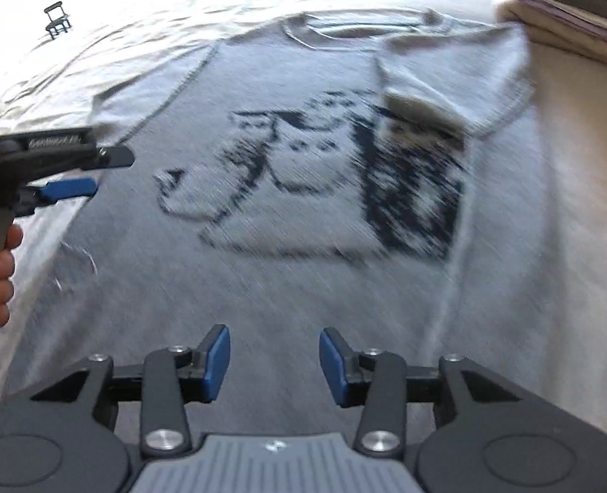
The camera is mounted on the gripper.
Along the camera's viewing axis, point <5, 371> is 21.6 cm out.
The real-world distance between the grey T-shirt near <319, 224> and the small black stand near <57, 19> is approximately 116.7 cm.
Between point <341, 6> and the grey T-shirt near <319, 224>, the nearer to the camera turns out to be the grey T-shirt near <319, 224>.
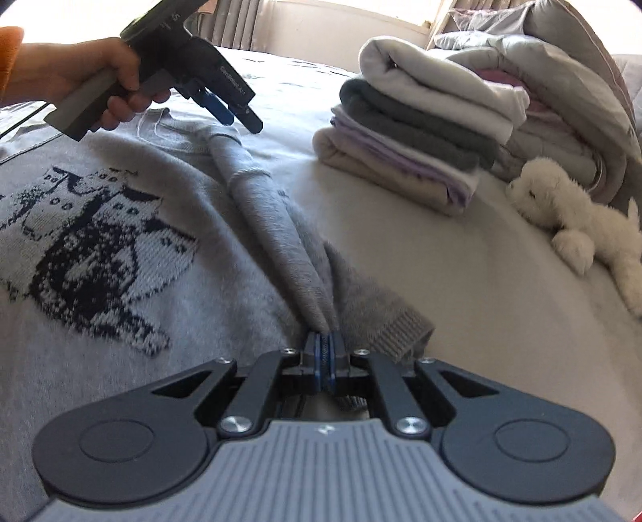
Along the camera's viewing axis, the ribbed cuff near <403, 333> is 14.8 cm out.
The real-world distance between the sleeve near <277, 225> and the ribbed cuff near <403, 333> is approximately 10.3 cm.
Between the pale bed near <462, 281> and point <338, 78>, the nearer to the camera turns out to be the pale bed near <462, 281>.
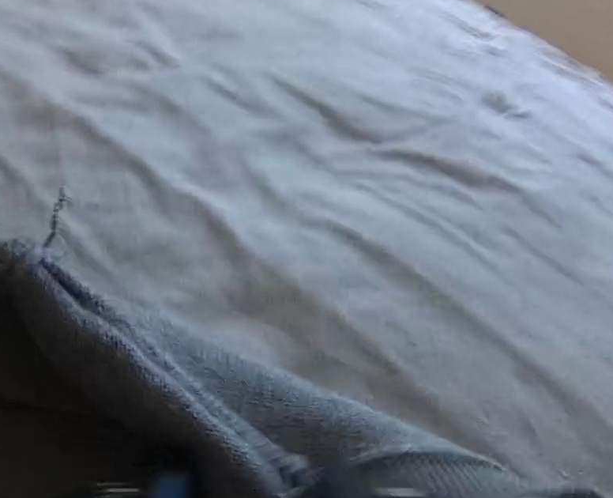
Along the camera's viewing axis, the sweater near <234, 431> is 12.5 cm out.
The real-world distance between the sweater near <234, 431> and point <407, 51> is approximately 58.3 cm.
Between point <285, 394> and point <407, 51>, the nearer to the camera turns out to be point <285, 394>.
